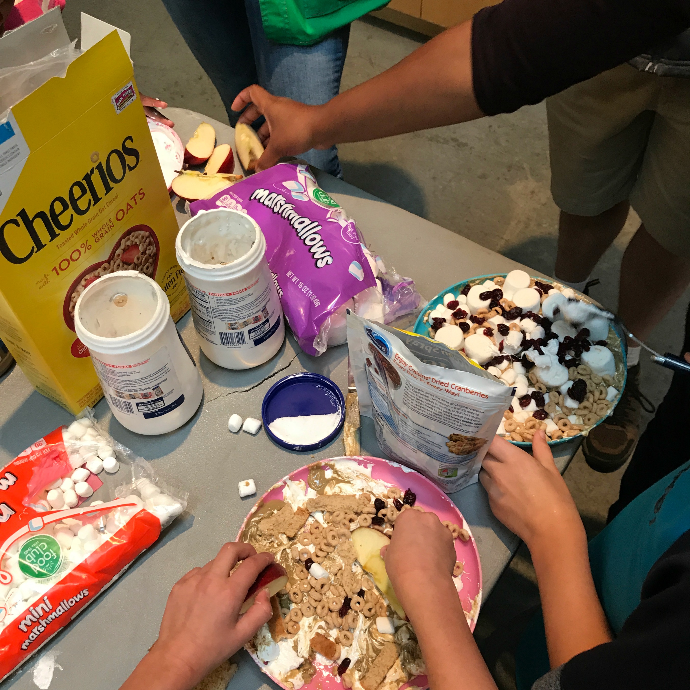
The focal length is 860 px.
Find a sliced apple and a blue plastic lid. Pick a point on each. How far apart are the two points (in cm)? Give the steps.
Sliced apple: at (375, 562), depth ≈ 75.3 cm
Blue plastic lid: at (303, 404), depth ≈ 85.2 cm
Gap in the image plane ≈ 14.7 cm
Depth gap = 85.2 - 75.3 = 9.9 cm
Distance = √(gap in the image plane² + depth gap²) = √(14.7² + 9.9²) = 17.7 cm
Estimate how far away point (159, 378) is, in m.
0.756
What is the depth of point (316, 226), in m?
0.865
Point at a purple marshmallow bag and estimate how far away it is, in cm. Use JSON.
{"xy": [316, 255], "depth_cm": 84.8}
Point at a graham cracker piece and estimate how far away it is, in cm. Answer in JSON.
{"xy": [335, 503], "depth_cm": 77.6}
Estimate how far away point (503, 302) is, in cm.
90.4
